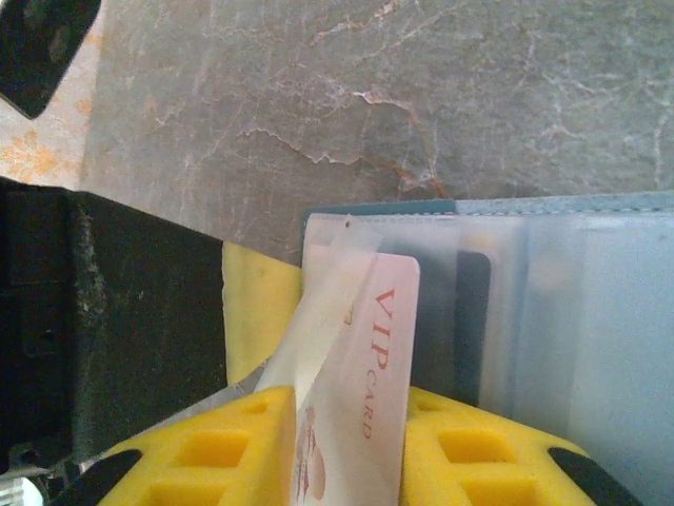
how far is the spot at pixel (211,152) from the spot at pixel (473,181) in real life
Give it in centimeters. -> Around 14.1 cm.
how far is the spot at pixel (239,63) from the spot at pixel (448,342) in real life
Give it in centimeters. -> Around 15.4 cm.
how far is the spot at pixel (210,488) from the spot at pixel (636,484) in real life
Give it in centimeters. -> Around 6.7 cm.
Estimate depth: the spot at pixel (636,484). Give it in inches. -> Roughly 2.6 in.
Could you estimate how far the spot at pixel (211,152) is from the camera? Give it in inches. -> Estimated at 7.8 in.
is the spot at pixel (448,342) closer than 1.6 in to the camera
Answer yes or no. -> no
